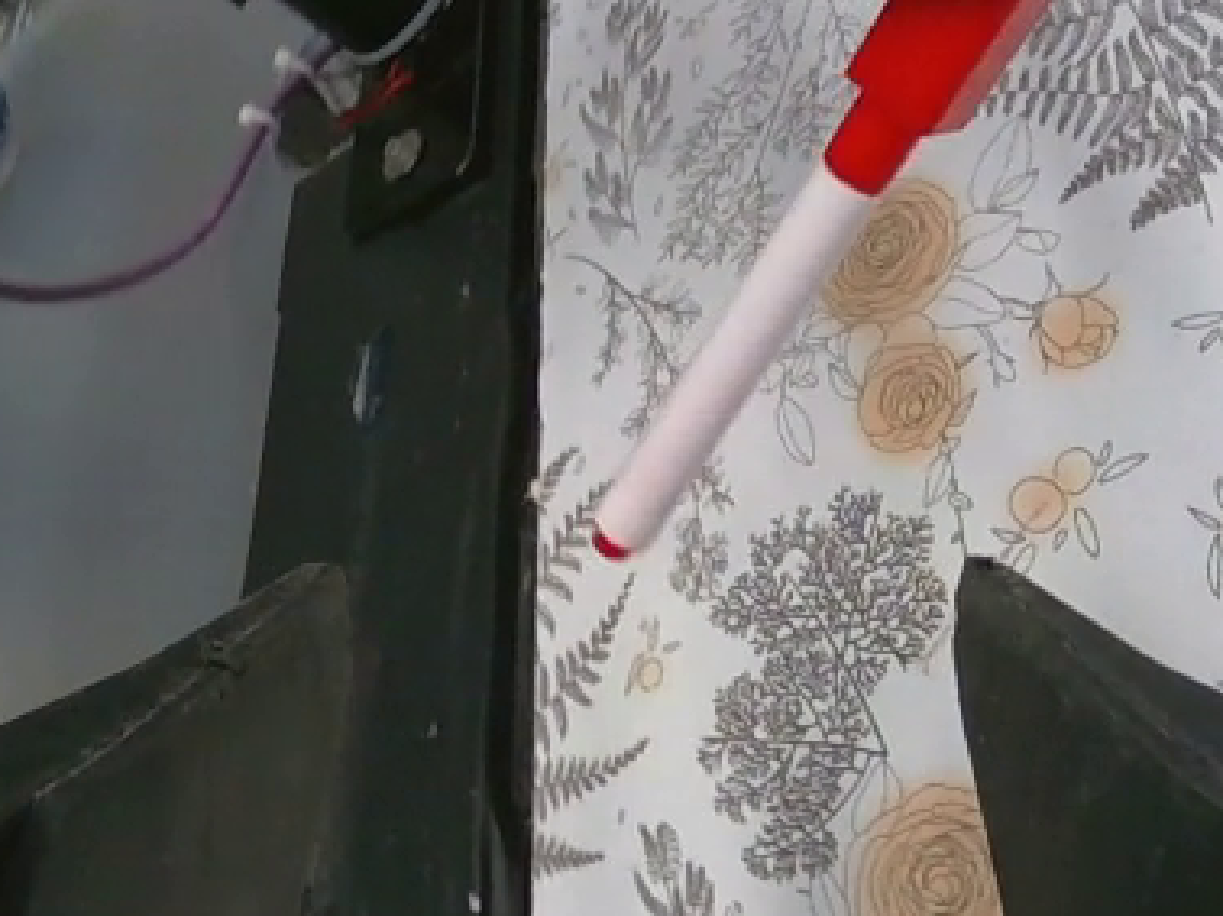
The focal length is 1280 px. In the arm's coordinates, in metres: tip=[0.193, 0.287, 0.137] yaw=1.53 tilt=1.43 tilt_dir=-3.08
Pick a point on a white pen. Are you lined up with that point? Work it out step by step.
White pen: at (745, 367)
Where the gripper would land, going straight down: (1059, 796)
Gap right in the image: about 0.010 m (measured in the arm's xy plane; from this camera angle, the point appears left of the landing spot)
Gap up in the image: about 0.031 m
Image right, in the arm's axes = (cos(yaw), sin(yaw)) = (cos(1.53), sin(1.53)) = (0.041, 0.999)
Image up, in the arm's axes = (-sin(yaw), cos(yaw)) = (-0.999, 0.041)
Move = gap right * image right + gap up * image up = 0.010 * (0.041, 0.999) + 0.031 * (-0.999, 0.041) = (-0.031, 0.011) m
Goal = tip + move = (0.193, 0.287) + (-0.031, 0.011) = (0.162, 0.298) m
Distance to move = sqrt((-0.031)^2 + 0.011^2) = 0.033 m
Lined up (within 0.02 m)? 0.033 >= 0.02, so no
